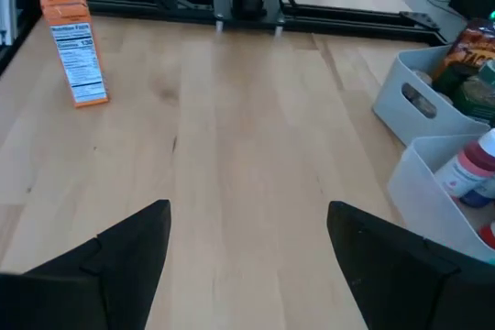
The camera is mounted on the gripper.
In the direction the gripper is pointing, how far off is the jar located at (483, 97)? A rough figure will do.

24 centimeters or so.

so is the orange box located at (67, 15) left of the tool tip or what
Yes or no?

Yes.

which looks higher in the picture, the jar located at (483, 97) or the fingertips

In the picture, the jar located at (483, 97) appears higher than the fingertips.

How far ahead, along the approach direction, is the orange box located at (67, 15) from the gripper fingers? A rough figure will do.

22 centimeters in the pointing direction.

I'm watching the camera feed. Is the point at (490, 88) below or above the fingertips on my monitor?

In the image, the point at (490, 88) is above the fingertips.

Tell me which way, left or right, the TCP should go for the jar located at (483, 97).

right

